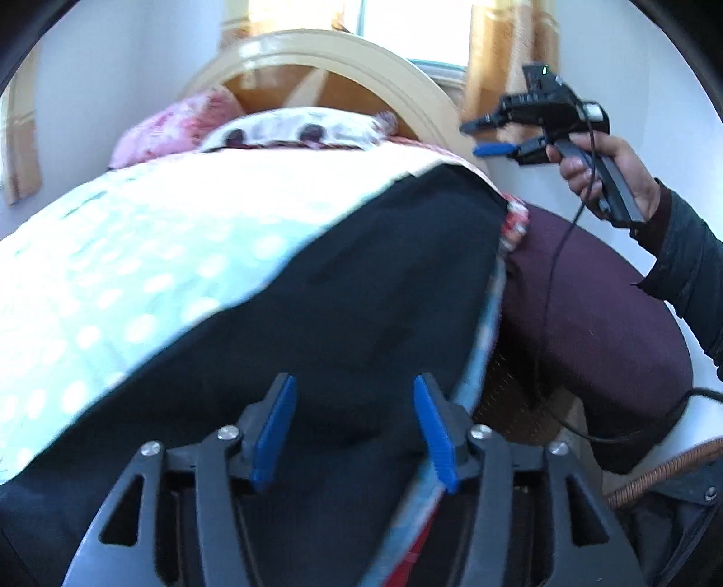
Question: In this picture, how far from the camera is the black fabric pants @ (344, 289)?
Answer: Maybe 20.8 cm.

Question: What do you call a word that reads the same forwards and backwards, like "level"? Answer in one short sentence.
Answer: It is called a palindrome.

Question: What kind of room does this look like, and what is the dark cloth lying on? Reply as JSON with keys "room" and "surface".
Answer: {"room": "bedroom", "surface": "bed"}

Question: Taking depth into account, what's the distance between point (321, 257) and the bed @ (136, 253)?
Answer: I'd say 25.0 cm.

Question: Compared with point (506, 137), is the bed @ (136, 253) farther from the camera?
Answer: No.

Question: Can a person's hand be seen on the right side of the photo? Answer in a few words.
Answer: Yes, one hand

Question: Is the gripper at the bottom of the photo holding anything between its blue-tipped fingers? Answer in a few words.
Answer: No, nothing is gripped

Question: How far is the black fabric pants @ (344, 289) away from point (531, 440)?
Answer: It comes to 53.5 cm.

